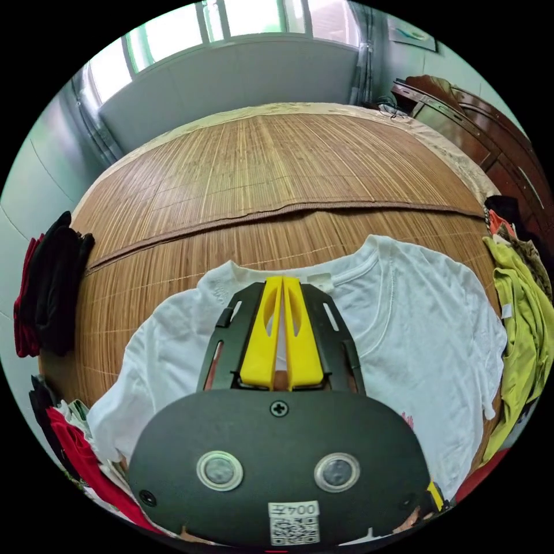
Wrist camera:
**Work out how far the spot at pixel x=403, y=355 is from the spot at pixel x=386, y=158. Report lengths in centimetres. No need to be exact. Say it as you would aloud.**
Forty-six centimetres

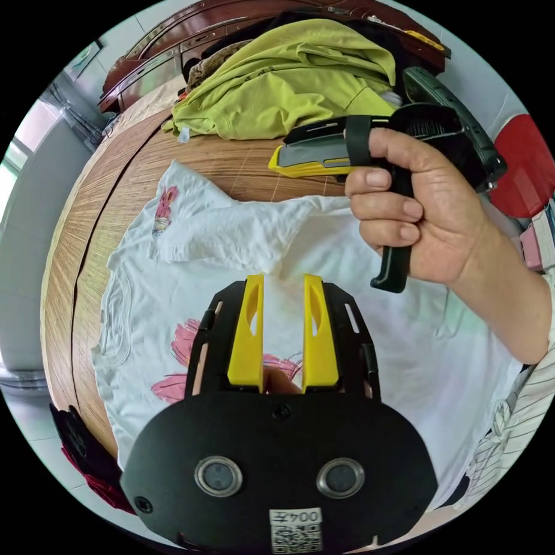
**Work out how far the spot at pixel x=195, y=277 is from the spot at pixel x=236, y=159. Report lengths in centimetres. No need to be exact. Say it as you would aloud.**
Twenty-seven centimetres

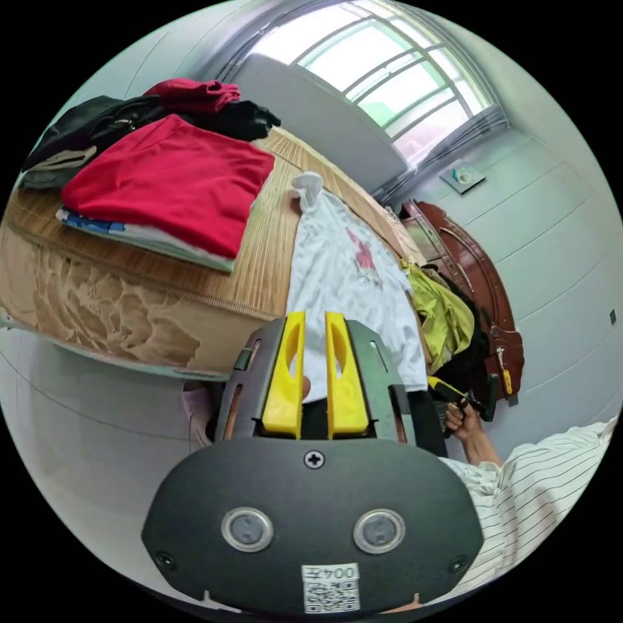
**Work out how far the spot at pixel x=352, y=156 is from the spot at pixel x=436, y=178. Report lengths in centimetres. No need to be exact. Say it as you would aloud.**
One hundred thirty-seven centimetres

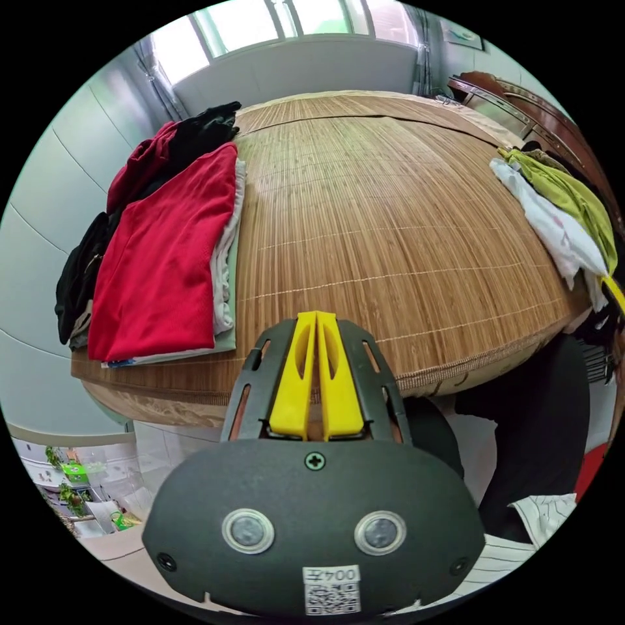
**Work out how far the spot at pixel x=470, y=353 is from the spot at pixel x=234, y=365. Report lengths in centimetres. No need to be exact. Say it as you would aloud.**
Thirty centimetres

